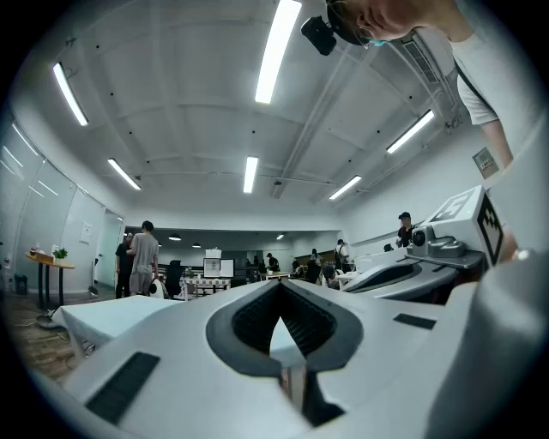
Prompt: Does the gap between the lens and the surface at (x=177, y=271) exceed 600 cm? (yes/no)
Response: No

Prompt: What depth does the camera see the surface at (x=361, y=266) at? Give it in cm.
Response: I'd say 158.5 cm.

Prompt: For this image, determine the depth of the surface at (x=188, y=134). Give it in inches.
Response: Around 89.9 in.

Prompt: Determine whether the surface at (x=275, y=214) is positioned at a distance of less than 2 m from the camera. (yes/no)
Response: No

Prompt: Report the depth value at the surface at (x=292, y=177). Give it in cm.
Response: Around 370.0 cm.

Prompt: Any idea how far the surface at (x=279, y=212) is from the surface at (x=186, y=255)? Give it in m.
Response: approx 4.583 m

